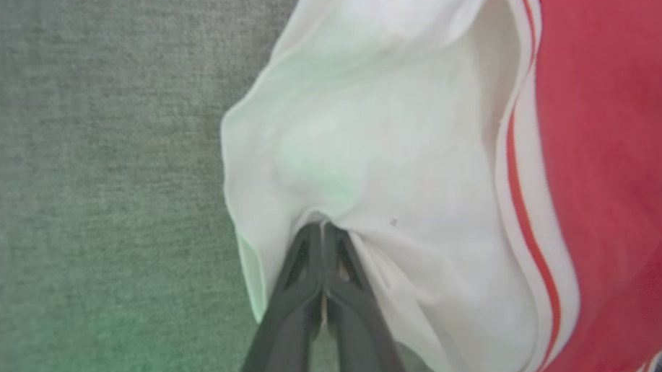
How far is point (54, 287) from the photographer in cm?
9.1

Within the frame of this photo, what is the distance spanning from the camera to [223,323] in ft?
0.336

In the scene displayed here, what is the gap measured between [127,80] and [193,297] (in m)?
0.062

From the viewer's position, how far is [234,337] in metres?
0.103

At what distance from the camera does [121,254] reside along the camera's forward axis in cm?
9.4

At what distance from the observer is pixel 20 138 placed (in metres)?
0.086

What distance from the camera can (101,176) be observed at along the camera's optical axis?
9.1 cm

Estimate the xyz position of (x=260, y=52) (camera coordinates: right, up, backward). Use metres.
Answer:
(-0.020, 0.038, -0.099)

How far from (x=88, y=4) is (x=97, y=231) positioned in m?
0.059

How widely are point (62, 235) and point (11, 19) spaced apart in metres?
0.057

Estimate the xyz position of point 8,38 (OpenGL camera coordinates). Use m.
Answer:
(-0.082, 0.037, -0.085)

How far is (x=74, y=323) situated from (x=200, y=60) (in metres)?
0.078

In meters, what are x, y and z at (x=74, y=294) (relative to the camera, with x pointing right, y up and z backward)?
(-0.068, -0.029, -0.092)

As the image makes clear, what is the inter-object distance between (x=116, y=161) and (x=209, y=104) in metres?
0.028

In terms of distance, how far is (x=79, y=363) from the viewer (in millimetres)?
94

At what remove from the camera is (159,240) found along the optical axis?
0.314 feet

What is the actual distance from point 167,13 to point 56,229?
6.4cm

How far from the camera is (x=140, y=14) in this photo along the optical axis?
91 mm
